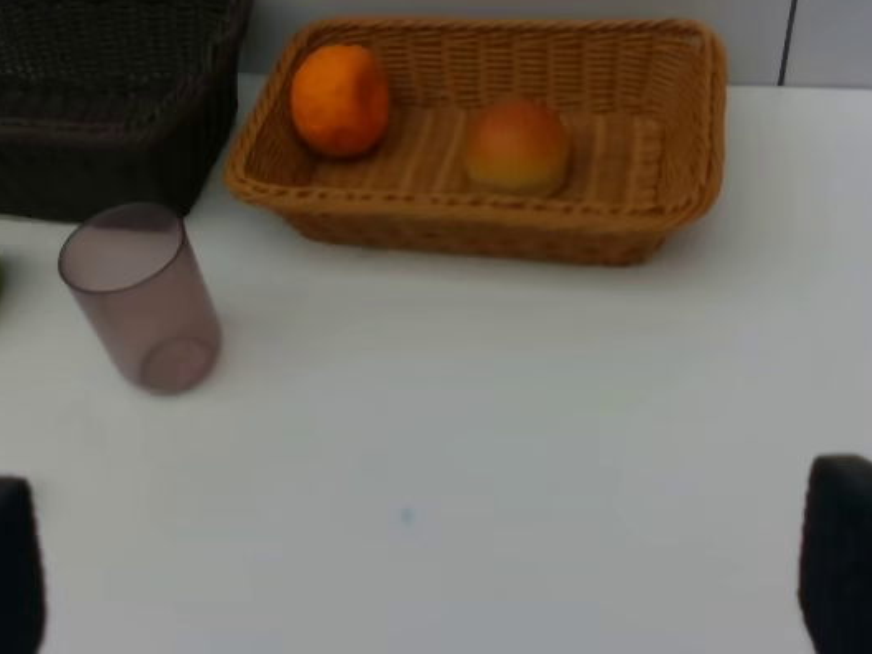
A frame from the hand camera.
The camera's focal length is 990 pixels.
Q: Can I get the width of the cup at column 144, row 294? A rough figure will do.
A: About 6 centimeters
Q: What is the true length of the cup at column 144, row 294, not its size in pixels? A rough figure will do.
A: About 11 centimeters
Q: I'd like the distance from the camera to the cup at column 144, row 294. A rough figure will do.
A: About 52 centimeters
